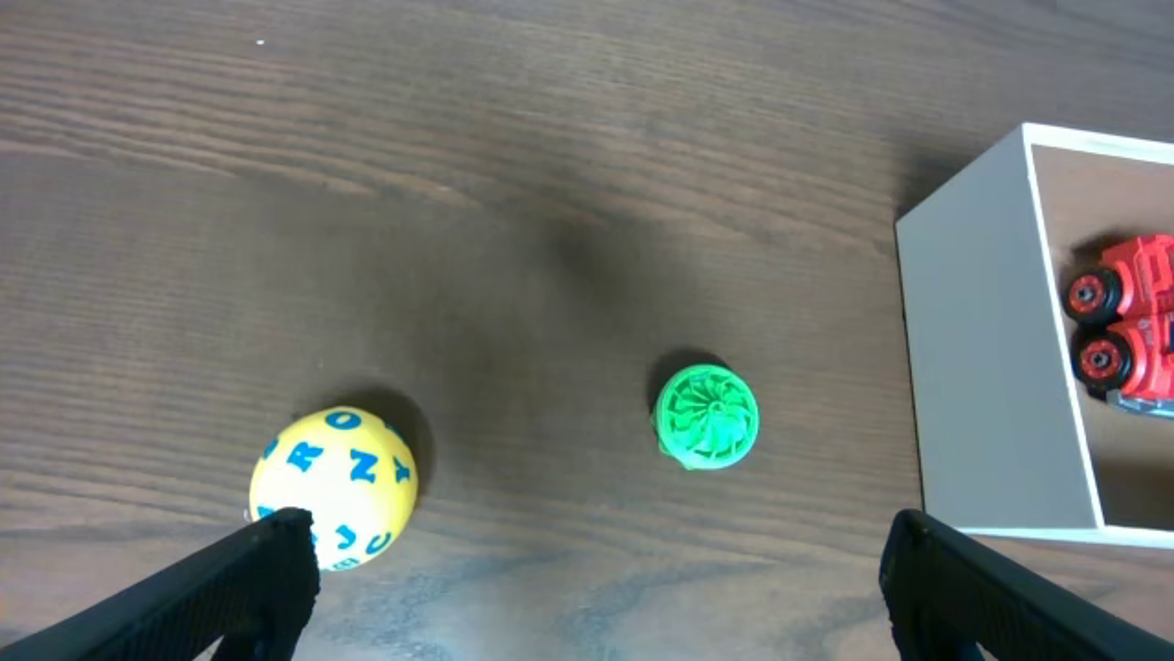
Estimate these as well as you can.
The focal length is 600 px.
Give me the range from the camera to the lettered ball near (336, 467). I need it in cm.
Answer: Roughly 23.2 cm.
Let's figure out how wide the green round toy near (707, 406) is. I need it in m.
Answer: Roughly 0.052 m.
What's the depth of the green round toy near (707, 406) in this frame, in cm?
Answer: Roughly 29.4 cm.
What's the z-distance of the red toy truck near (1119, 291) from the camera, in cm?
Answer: Roughly 34.3 cm.
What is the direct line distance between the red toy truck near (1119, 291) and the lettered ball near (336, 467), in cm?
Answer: Roughly 42.9 cm.
